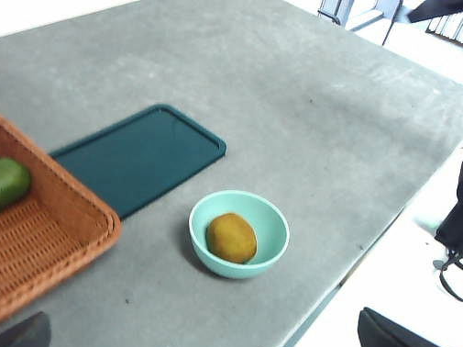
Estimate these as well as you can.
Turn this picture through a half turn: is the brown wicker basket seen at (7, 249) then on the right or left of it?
Right
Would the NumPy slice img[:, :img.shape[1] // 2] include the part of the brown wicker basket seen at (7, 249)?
Yes
